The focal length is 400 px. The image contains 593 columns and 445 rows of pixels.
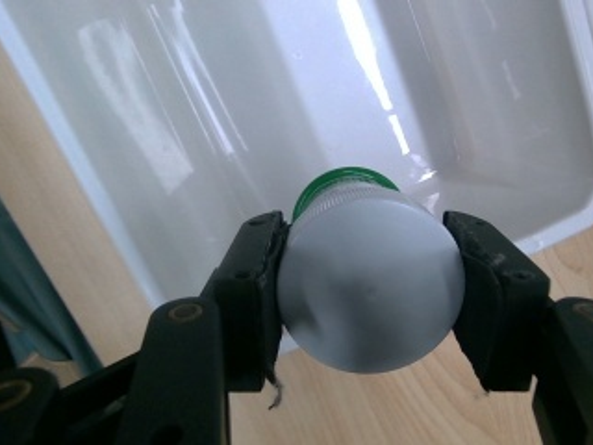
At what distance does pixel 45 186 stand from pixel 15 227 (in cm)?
6.2

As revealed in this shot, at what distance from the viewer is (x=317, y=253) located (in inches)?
3.13

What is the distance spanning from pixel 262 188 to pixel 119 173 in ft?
0.368

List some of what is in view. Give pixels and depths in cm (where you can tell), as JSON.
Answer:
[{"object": "grey bottle", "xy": [369, 282], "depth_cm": 7.8}, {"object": "white plastic bin", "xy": [577, 195], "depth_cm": 15.0}, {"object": "green cap", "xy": [343, 177]}]

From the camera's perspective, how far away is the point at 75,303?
0.980ft

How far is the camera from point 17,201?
285 mm

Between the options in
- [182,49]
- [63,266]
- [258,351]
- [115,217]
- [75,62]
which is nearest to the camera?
[258,351]

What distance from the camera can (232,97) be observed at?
0.852 feet

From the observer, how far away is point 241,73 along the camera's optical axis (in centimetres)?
25.6

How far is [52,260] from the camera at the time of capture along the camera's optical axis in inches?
11.53

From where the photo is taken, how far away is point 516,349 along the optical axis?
0.226 feet

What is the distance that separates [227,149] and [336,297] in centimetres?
20.4

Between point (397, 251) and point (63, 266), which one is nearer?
point (397, 251)

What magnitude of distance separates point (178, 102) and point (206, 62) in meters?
0.031

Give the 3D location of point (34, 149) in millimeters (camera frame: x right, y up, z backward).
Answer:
(-170, 48, -276)

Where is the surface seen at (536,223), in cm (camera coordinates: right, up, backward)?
(9.8, 0.0, -15.5)

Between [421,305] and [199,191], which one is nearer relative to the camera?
[421,305]

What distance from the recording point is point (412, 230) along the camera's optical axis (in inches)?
3.06
